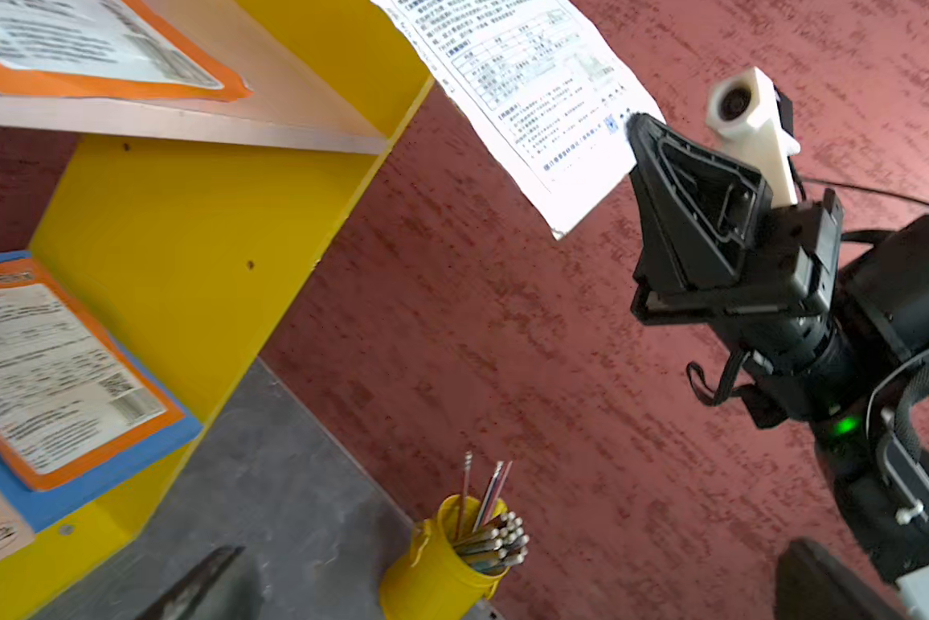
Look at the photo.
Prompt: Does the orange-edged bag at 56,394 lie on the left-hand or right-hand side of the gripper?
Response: The orange-edged bag at 56,394? left.

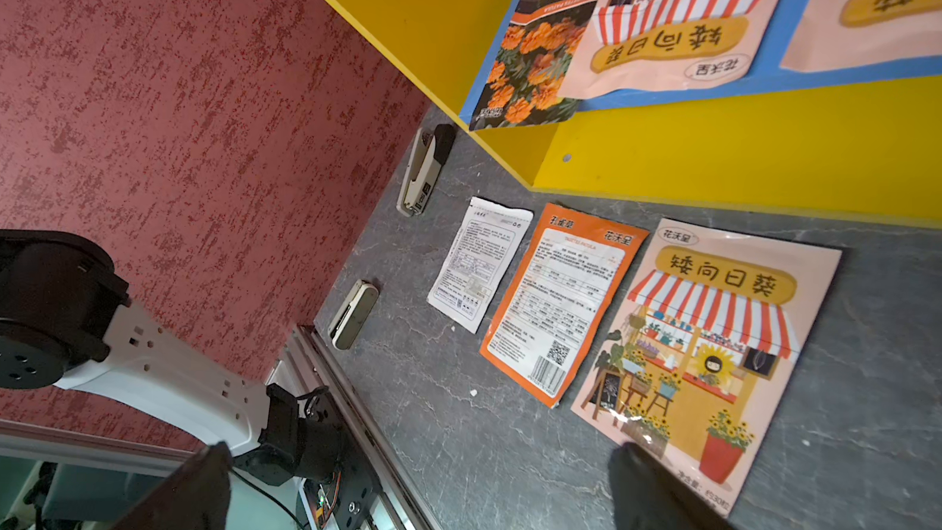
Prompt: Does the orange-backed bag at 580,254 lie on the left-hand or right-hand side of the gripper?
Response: The orange-backed bag at 580,254? right.

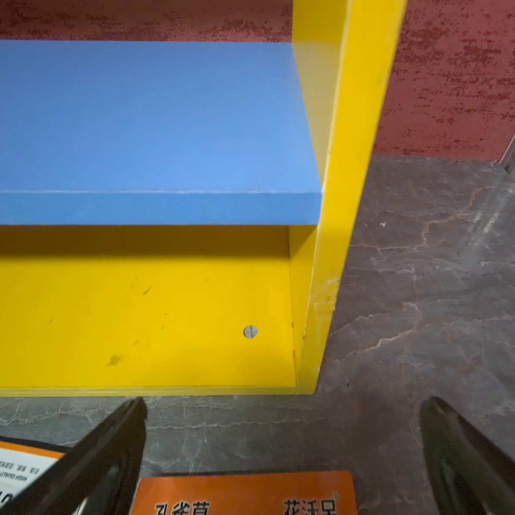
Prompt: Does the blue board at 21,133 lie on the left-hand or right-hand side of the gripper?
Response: The blue board at 21,133? left.

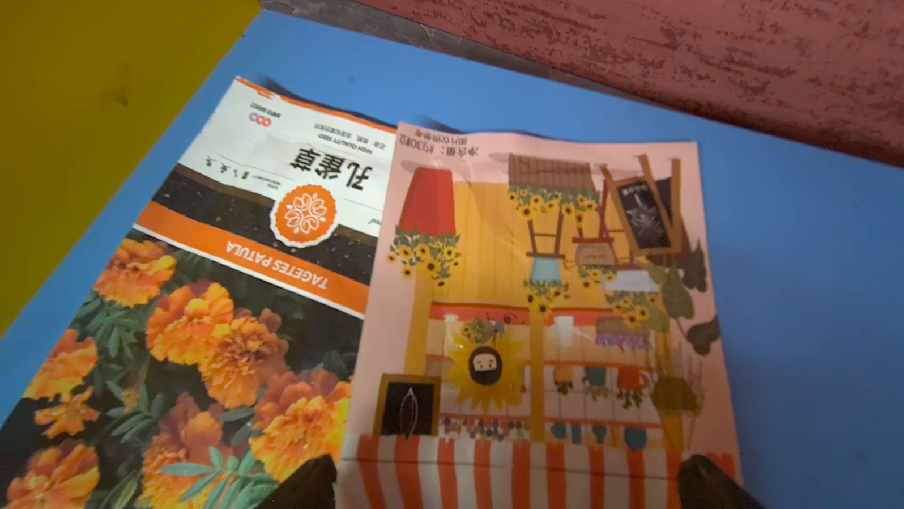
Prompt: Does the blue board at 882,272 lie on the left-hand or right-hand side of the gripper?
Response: The blue board at 882,272? right.

